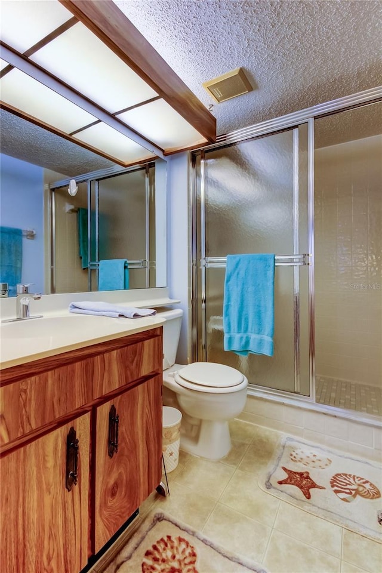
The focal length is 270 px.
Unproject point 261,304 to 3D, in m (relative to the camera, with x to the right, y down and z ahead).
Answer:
(0.45, 0.11, 1.70)

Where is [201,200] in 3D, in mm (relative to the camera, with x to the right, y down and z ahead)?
(80, -659, 2025)

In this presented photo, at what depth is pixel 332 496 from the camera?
3.96 ft

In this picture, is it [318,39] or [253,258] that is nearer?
[318,39]

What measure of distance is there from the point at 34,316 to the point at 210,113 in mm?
1579

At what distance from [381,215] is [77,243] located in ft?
7.33

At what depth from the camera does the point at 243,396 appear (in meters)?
1.39

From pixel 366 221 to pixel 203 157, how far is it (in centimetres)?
142

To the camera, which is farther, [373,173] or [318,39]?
[373,173]

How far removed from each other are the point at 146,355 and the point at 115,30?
1.29 m

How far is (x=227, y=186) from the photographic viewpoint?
1924 millimetres

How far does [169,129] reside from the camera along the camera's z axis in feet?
5.62

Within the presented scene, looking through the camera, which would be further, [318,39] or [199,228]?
[199,228]

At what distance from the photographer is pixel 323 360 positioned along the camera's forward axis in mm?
2344

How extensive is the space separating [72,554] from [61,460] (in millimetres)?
289

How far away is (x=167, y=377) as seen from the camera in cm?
153

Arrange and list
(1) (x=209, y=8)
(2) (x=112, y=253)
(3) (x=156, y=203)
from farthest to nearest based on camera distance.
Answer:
1. (3) (x=156, y=203)
2. (2) (x=112, y=253)
3. (1) (x=209, y=8)

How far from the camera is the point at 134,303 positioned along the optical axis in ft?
5.72

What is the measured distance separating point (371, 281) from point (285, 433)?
4.56 feet

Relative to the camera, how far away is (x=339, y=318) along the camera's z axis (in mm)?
2307

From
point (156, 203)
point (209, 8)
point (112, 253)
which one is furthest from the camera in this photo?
point (156, 203)

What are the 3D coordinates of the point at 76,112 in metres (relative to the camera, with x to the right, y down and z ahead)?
(-0.60, -0.91, 1.39)

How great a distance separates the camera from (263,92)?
1.51 metres
